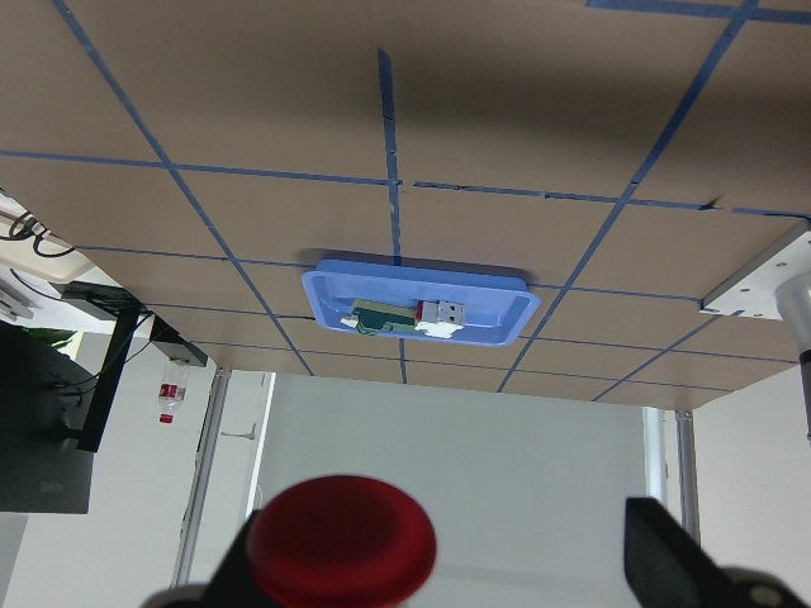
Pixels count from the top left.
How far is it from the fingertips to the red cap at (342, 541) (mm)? 47 mm
